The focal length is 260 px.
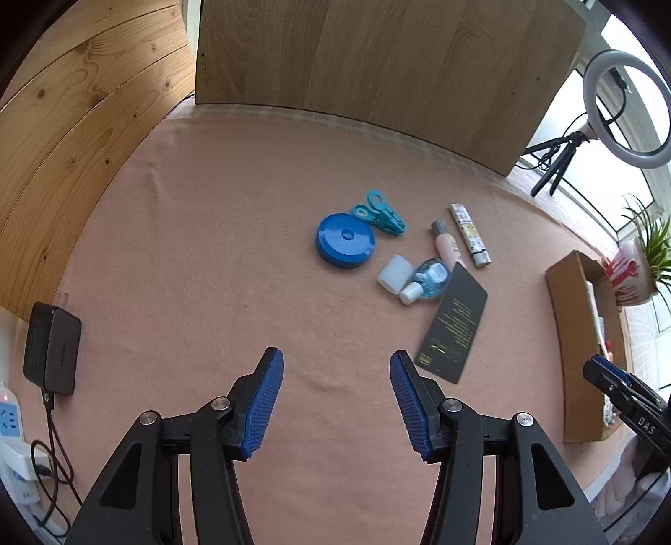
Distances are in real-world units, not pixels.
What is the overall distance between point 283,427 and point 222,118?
0.362 m

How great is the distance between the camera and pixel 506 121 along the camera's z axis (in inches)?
11.42

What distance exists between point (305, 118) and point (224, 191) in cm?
17.5

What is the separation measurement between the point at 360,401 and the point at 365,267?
0.109m

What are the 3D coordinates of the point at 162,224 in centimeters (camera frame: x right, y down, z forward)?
(-15.8, -5.6, 19.1)

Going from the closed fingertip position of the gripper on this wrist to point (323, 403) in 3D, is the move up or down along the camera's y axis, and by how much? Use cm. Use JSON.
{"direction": "down", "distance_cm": 4.7}

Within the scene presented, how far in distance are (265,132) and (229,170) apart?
8.3 centimetres

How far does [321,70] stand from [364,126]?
10.5 centimetres

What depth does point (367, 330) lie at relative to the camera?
196 mm

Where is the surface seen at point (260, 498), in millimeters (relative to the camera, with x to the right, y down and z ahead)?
(-52, 145, 126)

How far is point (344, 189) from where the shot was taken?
25.2 centimetres

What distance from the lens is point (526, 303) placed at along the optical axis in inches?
9.99

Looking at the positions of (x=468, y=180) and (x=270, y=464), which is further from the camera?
(x=468, y=180)

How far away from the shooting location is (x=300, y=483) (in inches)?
5.42

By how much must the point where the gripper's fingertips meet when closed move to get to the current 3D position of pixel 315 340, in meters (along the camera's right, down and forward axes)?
(-0.015, 0.005, 0.053)

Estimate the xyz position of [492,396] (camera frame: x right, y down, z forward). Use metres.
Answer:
(0.145, 0.104, 0.195)

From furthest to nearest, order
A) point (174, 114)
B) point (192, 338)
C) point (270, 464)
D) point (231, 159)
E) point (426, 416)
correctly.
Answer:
point (174, 114), point (231, 159), point (192, 338), point (270, 464), point (426, 416)

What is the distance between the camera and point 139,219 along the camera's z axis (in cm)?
18.6

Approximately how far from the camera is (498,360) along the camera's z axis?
0.212 m

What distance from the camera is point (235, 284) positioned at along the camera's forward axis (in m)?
0.186

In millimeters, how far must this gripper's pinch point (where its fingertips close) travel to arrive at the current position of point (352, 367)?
58

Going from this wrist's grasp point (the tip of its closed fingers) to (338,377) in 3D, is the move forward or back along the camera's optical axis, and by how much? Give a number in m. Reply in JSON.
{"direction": "forward", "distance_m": 0.046}

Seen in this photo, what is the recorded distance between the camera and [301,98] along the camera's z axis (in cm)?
29.5

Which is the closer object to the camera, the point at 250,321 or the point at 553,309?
the point at 250,321

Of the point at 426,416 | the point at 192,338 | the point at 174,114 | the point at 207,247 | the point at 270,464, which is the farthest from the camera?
the point at 174,114

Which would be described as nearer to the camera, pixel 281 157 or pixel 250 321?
pixel 250 321

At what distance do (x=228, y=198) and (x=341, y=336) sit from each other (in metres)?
0.161
